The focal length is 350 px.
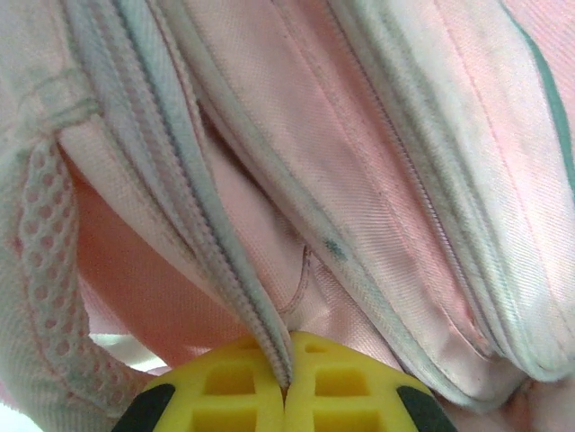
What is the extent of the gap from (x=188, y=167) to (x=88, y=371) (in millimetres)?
47

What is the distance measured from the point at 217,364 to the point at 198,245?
2.6 centimetres

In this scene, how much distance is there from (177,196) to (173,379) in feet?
0.112

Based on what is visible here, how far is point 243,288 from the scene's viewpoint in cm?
6.9

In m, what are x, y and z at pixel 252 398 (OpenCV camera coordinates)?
(-0.005, 0.031, 0.061)

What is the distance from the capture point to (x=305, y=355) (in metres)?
0.076

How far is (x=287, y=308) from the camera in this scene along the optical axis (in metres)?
0.087

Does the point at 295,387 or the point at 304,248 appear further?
the point at 304,248

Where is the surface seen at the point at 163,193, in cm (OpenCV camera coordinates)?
(-2.1, -0.5, 6.4)

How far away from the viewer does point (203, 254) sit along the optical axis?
67 mm

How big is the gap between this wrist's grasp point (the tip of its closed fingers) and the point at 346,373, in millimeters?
25

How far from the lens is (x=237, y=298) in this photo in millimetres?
69

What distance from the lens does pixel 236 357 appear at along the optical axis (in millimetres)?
74

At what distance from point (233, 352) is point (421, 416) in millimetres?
39

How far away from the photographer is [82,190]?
77 millimetres

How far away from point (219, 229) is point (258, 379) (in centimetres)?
2.9

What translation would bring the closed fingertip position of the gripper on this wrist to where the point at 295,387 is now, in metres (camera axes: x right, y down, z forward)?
(0.002, -0.004, -0.030)

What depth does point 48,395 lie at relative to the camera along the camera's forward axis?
0.068m

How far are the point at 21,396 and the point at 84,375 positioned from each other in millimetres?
11

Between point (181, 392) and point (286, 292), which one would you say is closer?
point (181, 392)

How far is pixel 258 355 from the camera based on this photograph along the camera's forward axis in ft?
0.249

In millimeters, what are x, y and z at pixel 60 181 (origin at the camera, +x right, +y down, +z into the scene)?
(-42, -7, 67)
